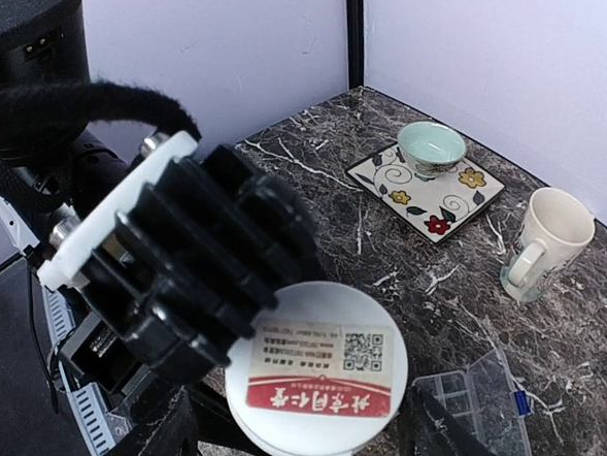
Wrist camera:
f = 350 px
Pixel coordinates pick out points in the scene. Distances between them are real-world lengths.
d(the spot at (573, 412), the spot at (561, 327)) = 4.7 inches
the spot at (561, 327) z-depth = 15.1 inches
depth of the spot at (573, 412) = 12.0 inches
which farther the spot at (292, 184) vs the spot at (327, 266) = The spot at (292, 184)
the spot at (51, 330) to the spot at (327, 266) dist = 17.1 inches
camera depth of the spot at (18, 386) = 14.4 inches
